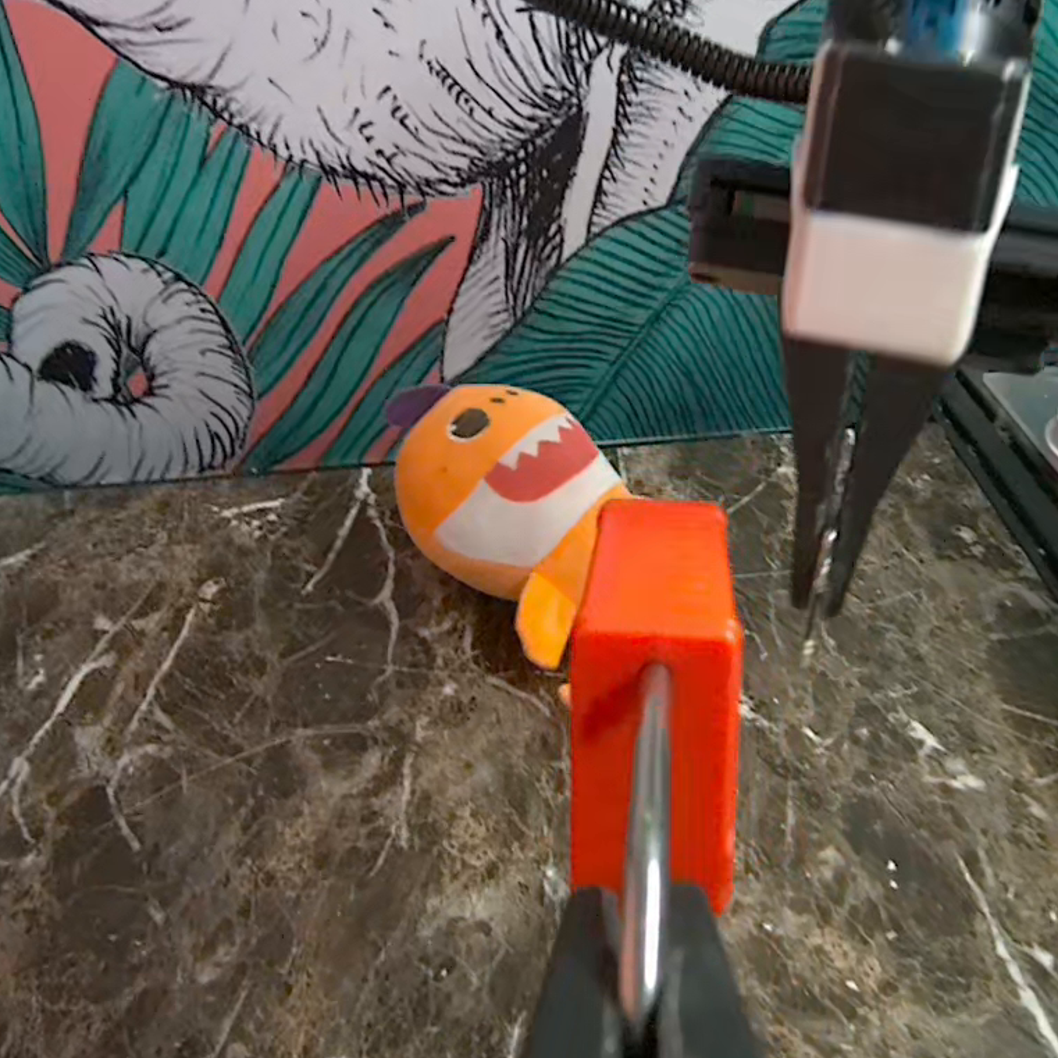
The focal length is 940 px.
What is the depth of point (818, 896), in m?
0.398
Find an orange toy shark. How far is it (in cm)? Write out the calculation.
Location: (503, 471)
Edges: (442, 566), (582, 427)
Size in pixels = sqrt((582 - 442)^2 + (566 - 427)^2) = 197 px
Physical size ≈ 10.2 cm
Distance from the camera = focal length * physical size / size in pixels = 940 * 10.2 / 197 = 48.7 cm
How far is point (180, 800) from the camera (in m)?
0.435
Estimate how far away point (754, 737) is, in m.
0.464
